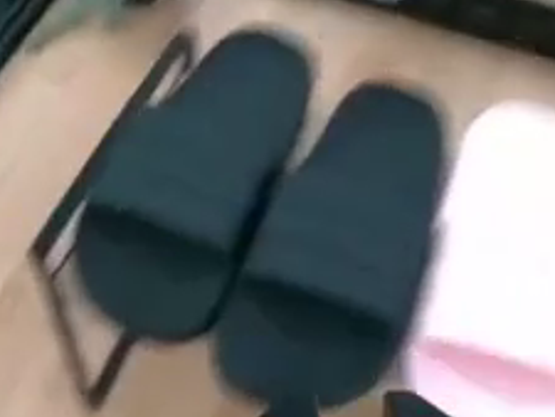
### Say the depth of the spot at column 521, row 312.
Somewhere near 0.395 m.

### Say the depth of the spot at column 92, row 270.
Somewhere near 0.422 m.

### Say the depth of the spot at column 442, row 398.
Somewhere near 0.396 m.

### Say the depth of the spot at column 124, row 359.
Somewhere near 0.581 m.

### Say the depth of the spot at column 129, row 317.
Somewhere near 0.414 m.

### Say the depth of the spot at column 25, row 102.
Somewhere near 0.737 m.

